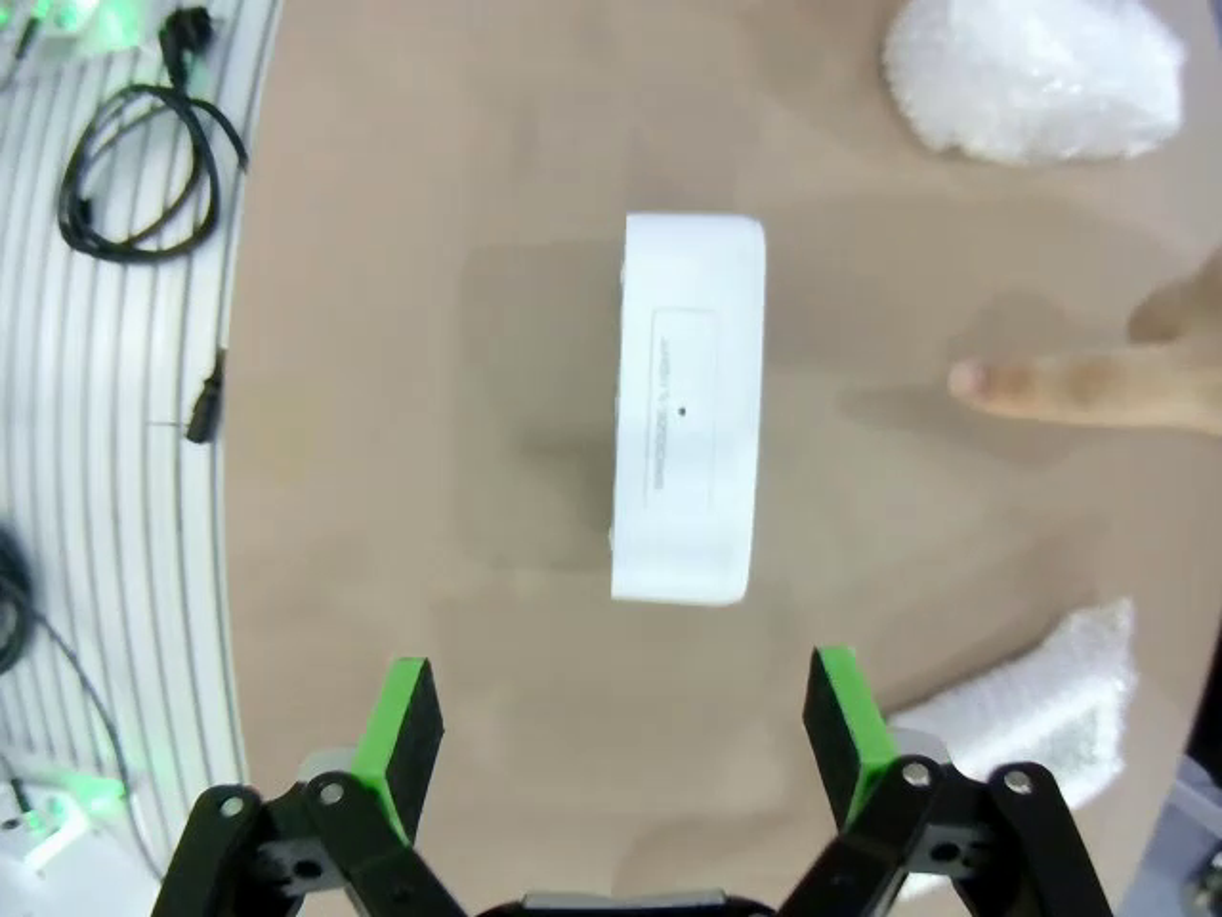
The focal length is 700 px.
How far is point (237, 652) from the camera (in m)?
0.30
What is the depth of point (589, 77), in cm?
27.5
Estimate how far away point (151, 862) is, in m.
0.44
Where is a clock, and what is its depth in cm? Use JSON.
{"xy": [688, 402], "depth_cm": 22.2}
